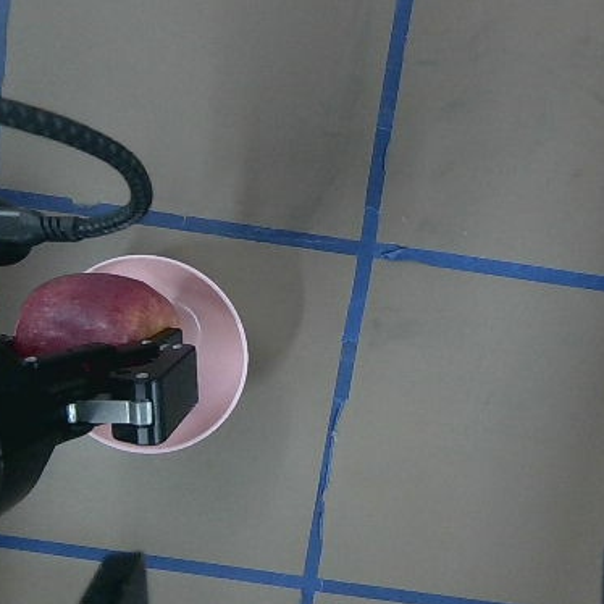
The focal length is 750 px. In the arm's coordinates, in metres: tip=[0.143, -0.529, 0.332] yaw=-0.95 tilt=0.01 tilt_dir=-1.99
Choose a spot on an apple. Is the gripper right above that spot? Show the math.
Apple: at (79, 309)
Going straight down, the gripper lands at: (334, 327)
Gap right in the picture: about -0.119 m
Gap up in the picture: about 0.035 m
Picture right, in the arm's axes = (cos(yaw), sin(yaw)) = (cos(-0.95), sin(-0.95)) = (0.582, -0.813)
Picture up, in the arm's axes = (-sin(yaw), cos(yaw)) = (0.813, 0.582)
Move = gap right * picture right + gap up * picture up = -0.119 * (0.582, -0.813) + 0.035 * (0.813, 0.582) = (-0.041, 0.117) m
New position = tip + move = (0.143, -0.529) + (-0.041, 0.117) = (0.102, -0.412) m
Length of the move = sqrt((-0.041)^2 + 0.117^2) = 0.124 m
Lined up (within 0.02 m)? 0.124 >= 0.02, so no
